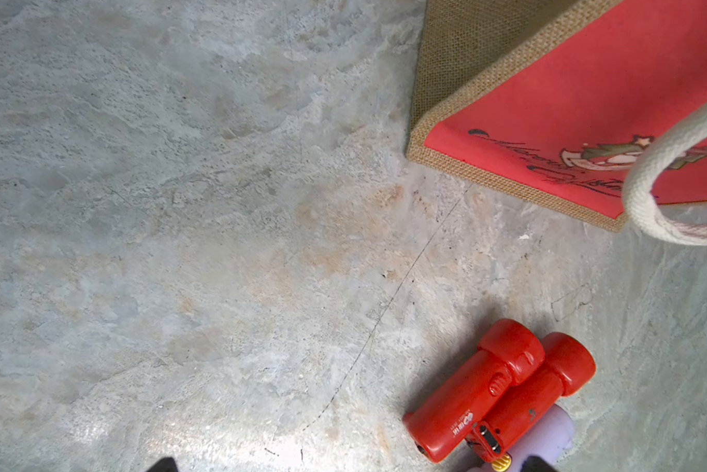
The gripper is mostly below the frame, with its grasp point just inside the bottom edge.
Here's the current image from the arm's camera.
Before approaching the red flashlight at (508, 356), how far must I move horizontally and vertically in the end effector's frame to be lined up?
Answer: 12.5 cm to the right, 9.0 cm down
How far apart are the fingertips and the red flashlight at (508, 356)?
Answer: 21.6 cm
